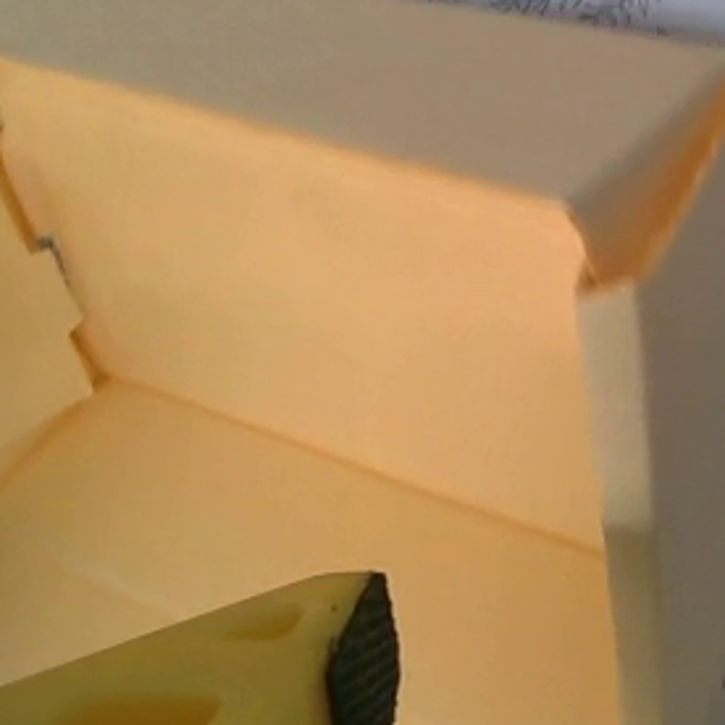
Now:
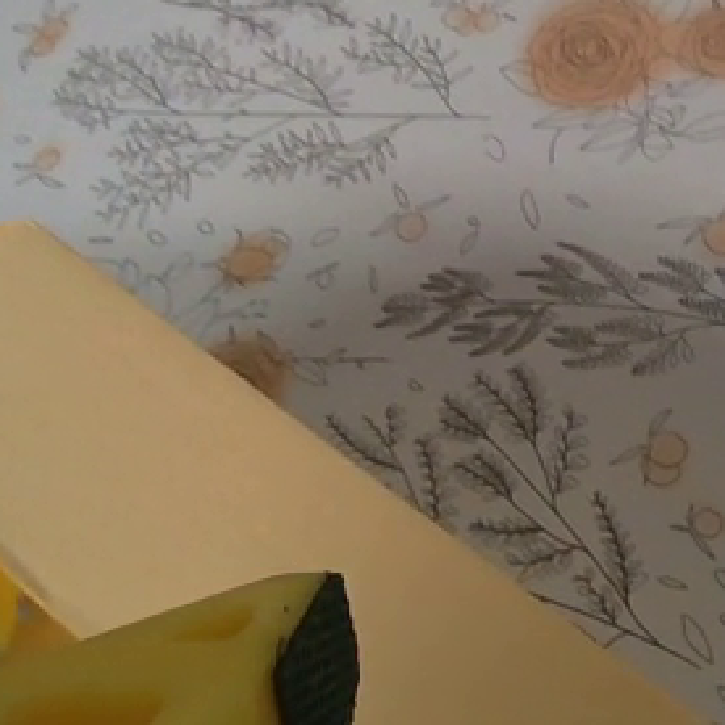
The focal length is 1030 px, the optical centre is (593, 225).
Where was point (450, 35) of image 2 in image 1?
out of view
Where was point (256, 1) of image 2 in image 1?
out of view
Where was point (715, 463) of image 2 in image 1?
out of view
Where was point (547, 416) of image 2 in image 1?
out of view
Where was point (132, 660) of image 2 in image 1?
on the gripper
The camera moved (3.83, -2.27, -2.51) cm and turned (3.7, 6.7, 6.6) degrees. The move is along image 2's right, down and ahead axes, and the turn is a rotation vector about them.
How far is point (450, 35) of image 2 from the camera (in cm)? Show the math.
In image 1: out of view, so can't triangulate
Estimated depth ≈ 32.9 cm
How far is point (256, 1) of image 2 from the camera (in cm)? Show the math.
In image 1: out of view, so can't triangulate
Estimated depth ≈ 35.2 cm
